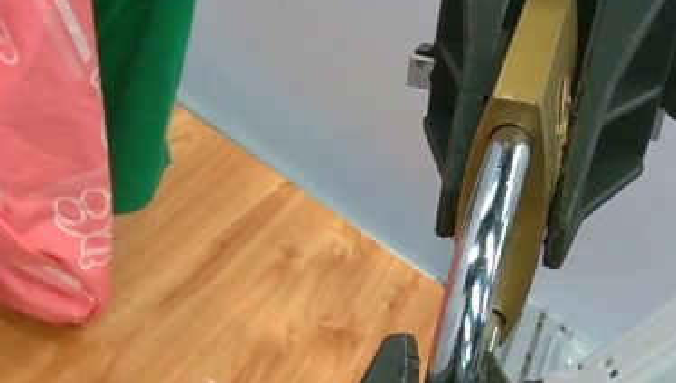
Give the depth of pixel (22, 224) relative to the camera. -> Somewhere near 51 cm.
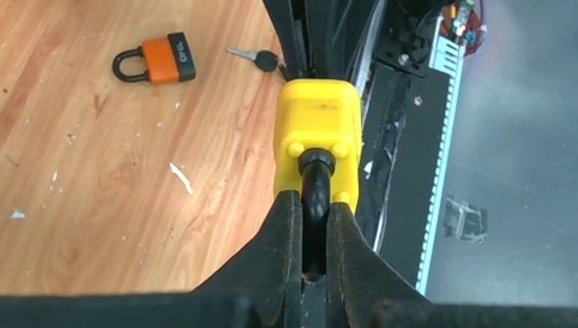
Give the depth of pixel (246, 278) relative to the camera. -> Somewhere near 9 cm.
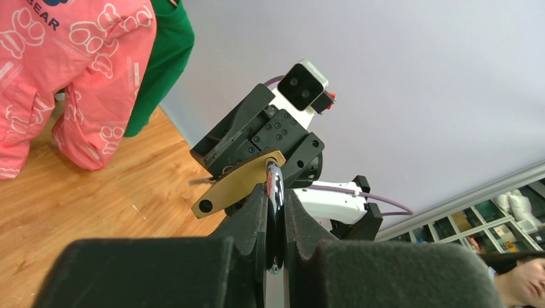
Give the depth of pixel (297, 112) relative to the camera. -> Somewhere near 31 cm.
